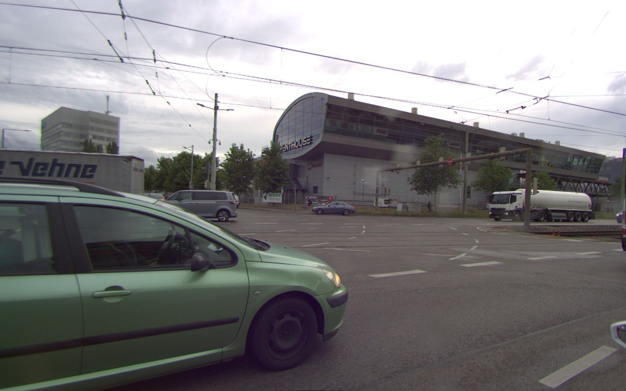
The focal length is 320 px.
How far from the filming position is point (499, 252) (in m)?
10.6

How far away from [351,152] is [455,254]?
44798 millimetres

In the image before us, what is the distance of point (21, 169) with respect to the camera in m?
20.0

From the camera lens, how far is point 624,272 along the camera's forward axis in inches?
311

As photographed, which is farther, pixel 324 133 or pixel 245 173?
pixel 245 173

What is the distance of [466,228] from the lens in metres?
19.9

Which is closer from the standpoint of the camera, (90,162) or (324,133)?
(90,162)

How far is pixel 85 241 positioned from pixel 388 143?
53632 mm

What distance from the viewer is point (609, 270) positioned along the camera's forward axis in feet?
26.7

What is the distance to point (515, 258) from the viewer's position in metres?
9.42

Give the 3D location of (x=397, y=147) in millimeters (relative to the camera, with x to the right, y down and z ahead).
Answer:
(13901, -8164, 54567)

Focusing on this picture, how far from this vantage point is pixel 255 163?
51.9 metres

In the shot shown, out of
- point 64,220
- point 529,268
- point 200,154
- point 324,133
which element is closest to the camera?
point 64,220

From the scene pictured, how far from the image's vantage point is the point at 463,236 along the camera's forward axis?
15574 millimetres

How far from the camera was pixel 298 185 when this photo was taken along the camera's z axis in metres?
59.4

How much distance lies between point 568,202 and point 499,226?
71.9ft

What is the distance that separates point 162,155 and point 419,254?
70199 mm

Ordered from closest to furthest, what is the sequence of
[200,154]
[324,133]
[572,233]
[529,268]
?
[529,268]
[572,233]
[324,133]
[200,154]

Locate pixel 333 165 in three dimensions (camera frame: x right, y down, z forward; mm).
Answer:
(2918, -5178, 53112)

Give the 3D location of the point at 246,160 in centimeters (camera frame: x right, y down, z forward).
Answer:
(-1088, -579, 5112)

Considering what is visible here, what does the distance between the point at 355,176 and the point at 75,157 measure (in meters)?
41.1

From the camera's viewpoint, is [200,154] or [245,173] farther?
[200,154]

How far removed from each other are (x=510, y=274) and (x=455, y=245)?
5270mm
